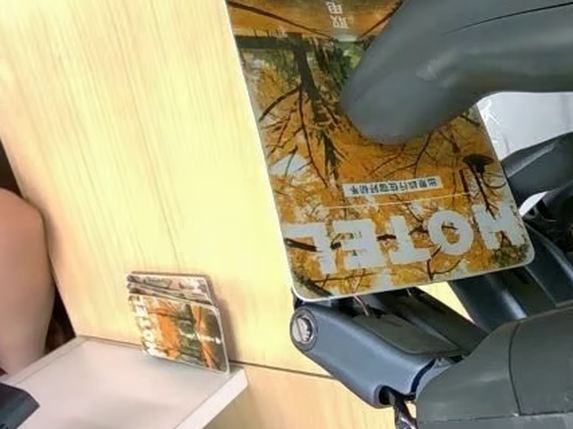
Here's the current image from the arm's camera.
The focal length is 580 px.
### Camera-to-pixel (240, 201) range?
about 36.5cm

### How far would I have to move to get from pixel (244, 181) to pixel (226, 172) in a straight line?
about 1.5cm

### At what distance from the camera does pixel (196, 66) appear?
about 34.7cm

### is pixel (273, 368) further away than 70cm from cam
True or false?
false

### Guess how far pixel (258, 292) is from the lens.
about 38.4cm

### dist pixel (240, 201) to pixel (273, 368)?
about 12.3cm

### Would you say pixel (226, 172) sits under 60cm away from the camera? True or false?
true

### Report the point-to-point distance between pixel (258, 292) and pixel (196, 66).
about 14.7cm

